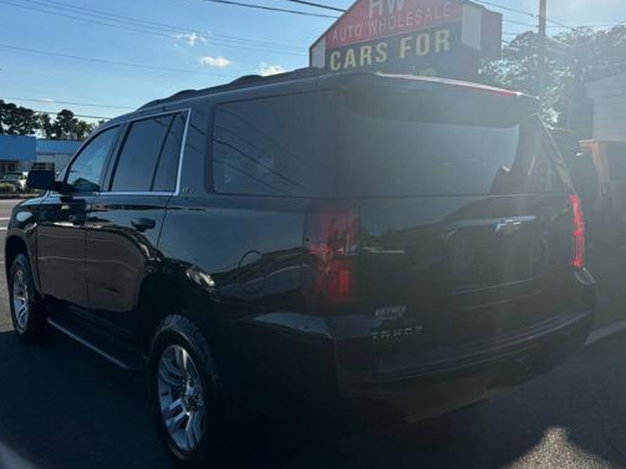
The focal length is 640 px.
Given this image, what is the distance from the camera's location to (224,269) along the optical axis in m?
2.98

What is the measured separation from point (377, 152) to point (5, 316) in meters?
5.31

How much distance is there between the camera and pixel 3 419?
13.1 feet

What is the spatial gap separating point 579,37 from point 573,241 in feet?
205

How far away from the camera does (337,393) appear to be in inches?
102

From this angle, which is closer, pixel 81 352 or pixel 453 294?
pixel 453 294

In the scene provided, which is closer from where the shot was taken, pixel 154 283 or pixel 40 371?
pixel 154 283

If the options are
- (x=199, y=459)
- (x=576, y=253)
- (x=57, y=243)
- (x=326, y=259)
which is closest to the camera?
(x=326, y=259)

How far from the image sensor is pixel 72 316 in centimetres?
477

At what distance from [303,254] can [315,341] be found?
36cm

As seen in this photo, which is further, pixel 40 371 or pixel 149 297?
pixel 40 371

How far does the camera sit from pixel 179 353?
3.38m

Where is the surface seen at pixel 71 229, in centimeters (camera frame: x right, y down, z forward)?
(-174, -4, 464)

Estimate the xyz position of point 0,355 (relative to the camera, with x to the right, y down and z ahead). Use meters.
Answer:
(-2.58, 1.00, 5.33)

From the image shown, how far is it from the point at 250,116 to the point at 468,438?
2.23m

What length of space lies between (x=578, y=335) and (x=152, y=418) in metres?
2.45

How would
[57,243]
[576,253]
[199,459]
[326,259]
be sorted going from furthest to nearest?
[57,243] > [576,253] > [199,459] > [326,259]

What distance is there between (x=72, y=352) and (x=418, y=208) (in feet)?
12.3

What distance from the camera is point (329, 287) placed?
259 cm

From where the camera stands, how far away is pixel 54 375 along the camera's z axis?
4.84 m

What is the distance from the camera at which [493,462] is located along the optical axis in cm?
350

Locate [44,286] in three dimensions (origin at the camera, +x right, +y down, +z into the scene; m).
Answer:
(-2.16, 0.42, 5.17)

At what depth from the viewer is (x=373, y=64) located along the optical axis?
1247 centimetres
